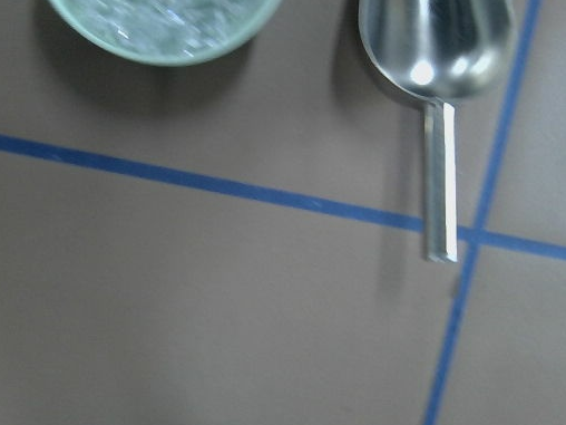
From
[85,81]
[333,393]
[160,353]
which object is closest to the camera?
[85,81]

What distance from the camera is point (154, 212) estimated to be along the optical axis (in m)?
0.334

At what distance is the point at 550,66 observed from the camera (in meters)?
0.377

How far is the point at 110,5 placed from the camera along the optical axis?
0.289 meters

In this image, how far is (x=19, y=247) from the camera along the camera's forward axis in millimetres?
320

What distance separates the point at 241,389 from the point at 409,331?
0.127m

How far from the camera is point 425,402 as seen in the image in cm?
38.4

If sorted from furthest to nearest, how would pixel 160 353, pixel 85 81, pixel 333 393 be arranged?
pixel 333 393 > pixel 160 353 > pixel 85 81

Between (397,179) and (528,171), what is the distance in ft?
0.329

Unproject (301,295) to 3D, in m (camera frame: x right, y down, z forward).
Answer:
(0.013, 0.057, 0.358)

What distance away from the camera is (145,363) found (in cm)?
34.2

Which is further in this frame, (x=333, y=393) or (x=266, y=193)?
(x=333, y=393)

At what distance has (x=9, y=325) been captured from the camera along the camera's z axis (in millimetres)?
324

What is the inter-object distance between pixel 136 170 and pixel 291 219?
108mm

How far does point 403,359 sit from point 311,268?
0.098 metres

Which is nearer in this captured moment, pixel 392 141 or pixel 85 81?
pixel 85 81

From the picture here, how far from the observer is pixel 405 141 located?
361 mm

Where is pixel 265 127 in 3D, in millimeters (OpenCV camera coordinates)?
(-12, -56, 342)

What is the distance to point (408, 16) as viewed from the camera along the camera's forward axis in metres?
0.332

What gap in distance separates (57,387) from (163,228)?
0.126 meters

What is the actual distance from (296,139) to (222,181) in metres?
0.057

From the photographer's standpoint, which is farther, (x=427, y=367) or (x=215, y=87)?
(x=427, y=367)

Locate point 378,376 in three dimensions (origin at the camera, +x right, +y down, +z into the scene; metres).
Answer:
(0.068, 0.118, 0.375)
